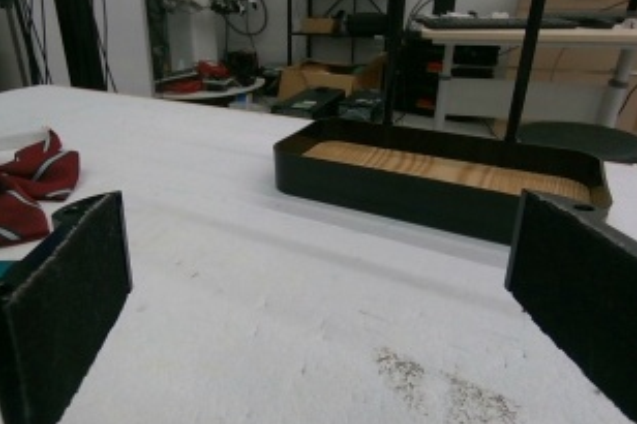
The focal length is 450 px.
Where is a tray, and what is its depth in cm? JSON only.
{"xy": [462, 193], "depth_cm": 24.7}
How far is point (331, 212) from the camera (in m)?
0.287
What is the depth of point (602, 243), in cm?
7.2
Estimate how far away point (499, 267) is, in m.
0.227
